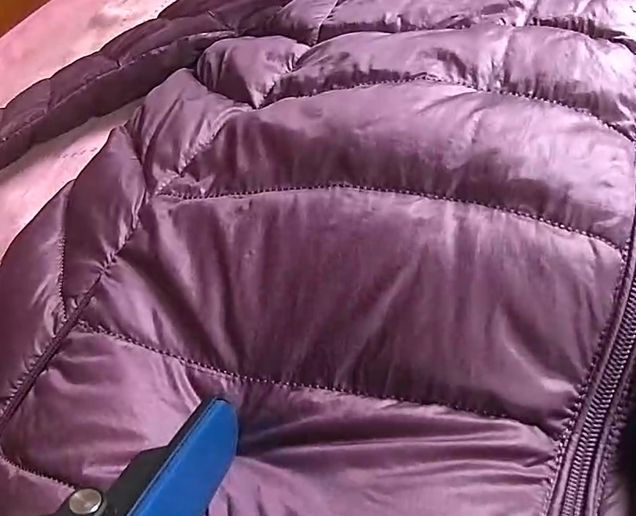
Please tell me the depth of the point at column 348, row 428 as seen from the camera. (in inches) 4.2
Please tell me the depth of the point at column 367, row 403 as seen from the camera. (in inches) 4.2
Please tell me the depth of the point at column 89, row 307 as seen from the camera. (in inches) 5.9
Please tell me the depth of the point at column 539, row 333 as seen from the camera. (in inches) 3.9
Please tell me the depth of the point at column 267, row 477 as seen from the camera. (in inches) 4.2
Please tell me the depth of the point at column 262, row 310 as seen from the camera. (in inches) 5.1
